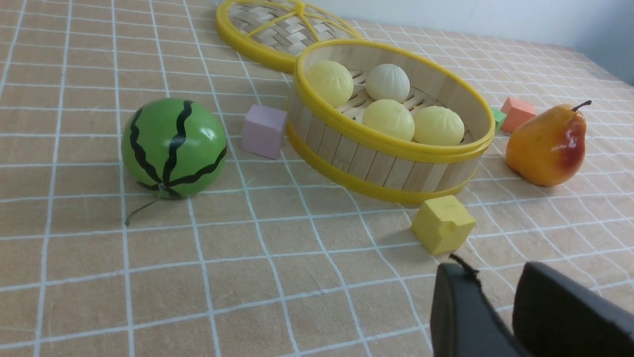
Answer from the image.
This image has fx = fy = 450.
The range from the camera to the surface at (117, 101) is forty-three centimetres.
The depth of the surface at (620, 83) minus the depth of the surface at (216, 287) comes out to sixty centimetres.
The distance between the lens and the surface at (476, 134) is forty-eight centimetres.
